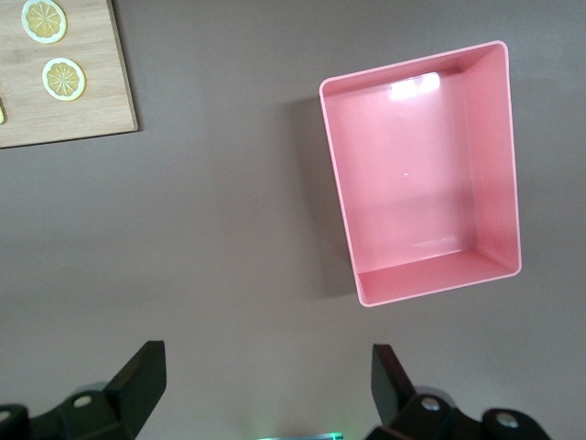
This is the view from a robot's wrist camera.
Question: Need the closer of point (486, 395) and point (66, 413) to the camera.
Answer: point (66, 413)

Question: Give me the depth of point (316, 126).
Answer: 0.555 m

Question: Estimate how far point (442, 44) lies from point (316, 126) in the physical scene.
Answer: 0.226 m

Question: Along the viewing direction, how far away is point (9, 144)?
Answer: 0.534 m

